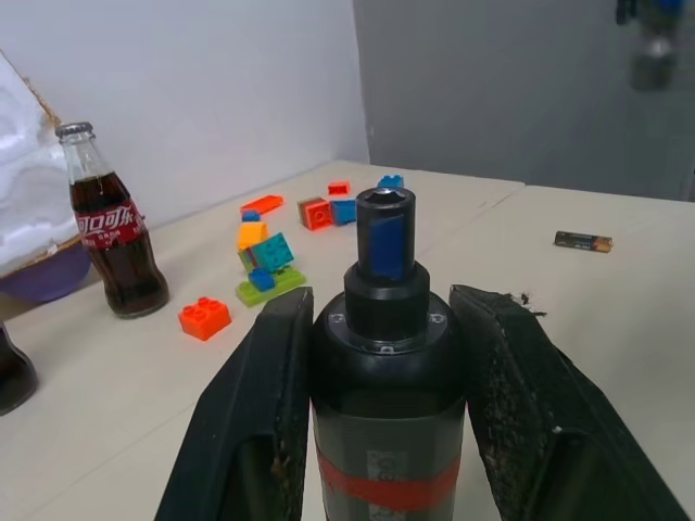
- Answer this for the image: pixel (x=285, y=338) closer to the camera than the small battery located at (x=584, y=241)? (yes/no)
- Yes.
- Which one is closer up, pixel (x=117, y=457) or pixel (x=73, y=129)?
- Pixel (x=117, y=457) is closer.
